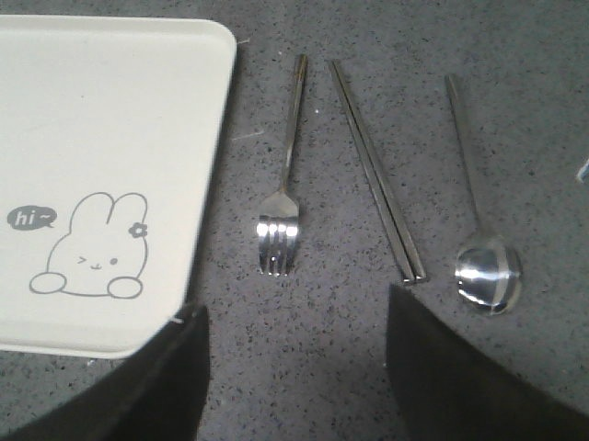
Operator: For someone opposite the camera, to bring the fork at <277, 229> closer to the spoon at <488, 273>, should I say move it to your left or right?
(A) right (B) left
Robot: B
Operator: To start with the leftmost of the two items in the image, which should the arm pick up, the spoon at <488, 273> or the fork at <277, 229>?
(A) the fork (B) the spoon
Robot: A
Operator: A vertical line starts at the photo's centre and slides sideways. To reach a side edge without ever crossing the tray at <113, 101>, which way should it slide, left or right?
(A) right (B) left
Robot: A
